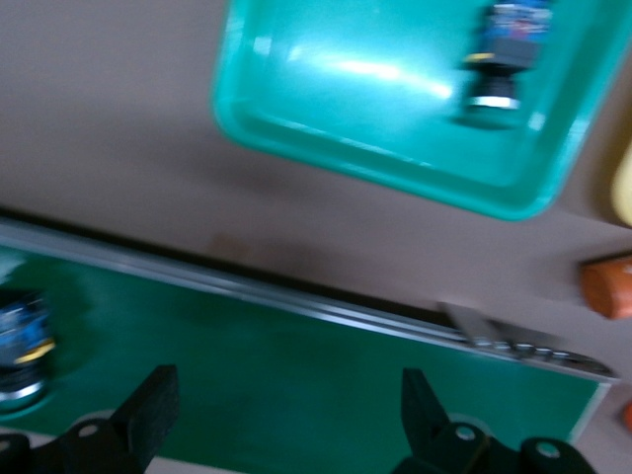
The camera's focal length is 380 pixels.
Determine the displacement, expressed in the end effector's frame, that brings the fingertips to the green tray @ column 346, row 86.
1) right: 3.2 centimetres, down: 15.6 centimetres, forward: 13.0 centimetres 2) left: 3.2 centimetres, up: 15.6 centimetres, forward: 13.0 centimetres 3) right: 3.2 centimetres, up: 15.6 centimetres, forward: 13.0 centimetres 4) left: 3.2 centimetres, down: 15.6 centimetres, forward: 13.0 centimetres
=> 3
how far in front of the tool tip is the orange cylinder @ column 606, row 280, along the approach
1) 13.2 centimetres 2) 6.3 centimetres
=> 1
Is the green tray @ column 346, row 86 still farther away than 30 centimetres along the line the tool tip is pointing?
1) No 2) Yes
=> 1
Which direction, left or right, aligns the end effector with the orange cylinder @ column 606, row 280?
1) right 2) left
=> 1
